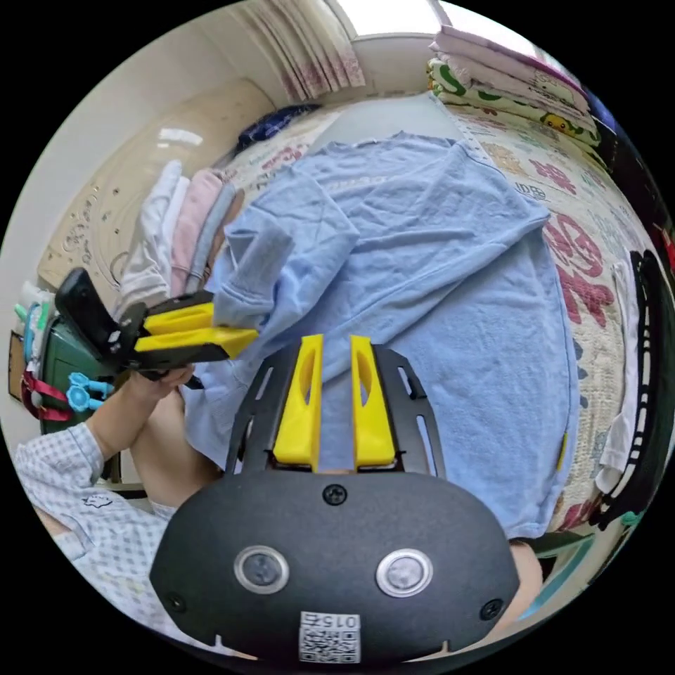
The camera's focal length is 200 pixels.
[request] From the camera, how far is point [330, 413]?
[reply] roughly 9.0 in
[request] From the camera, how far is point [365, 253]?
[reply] roughly 10.6 in
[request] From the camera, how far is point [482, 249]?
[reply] roughly 7.7 in
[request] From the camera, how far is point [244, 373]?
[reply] roughly 10.2 in
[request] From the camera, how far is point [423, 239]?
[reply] roughly 9.6 in
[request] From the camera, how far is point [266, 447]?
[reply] roughly 2.4 in
